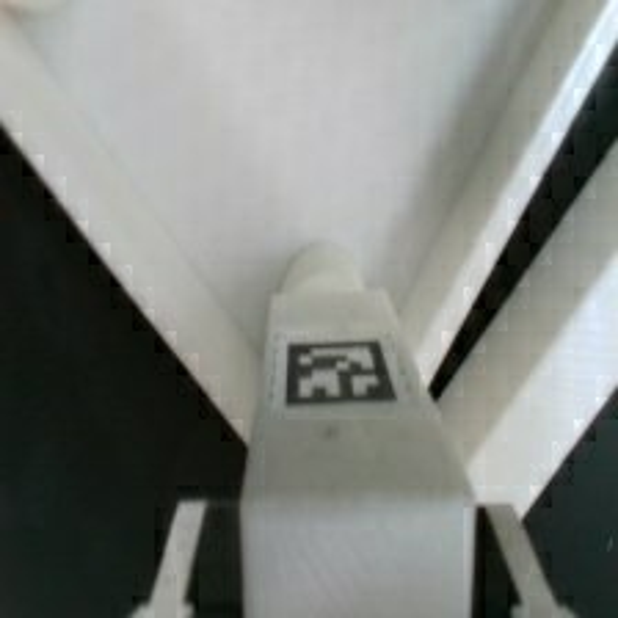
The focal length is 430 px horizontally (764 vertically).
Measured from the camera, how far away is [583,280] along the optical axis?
0.13m

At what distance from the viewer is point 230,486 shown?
0.17 metres

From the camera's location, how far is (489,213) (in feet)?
0.43

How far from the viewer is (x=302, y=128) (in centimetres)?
14.5

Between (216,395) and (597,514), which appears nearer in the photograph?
(216,395)

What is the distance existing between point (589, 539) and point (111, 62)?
0.20 metres

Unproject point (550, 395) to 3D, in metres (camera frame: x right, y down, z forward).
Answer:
(0.074, 0.016, 0.136)

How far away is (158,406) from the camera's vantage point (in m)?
0.16

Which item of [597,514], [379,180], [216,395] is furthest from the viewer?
[597,514]

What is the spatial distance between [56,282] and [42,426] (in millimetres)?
31

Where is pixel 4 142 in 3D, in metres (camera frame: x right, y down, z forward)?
(-0.102, -0.030, 0.143)

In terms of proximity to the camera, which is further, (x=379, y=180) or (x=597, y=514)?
(x=597, y=514)

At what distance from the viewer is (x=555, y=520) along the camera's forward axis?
173 mm

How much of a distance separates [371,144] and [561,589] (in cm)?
12.9

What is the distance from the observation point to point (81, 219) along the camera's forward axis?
0.408 ft

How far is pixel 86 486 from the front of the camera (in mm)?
162

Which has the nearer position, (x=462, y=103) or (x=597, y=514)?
(x=462, y=103)

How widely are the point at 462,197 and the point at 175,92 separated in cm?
9.8

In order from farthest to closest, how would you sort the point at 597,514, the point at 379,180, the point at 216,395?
the point at 597,514 → the point at 379,180 → the point at 216,395

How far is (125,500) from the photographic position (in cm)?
16.4

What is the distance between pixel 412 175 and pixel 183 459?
101 millimetres

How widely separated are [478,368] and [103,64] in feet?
0.45

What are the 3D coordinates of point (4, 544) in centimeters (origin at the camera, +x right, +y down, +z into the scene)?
(-11.7, 5.1, 16.5)
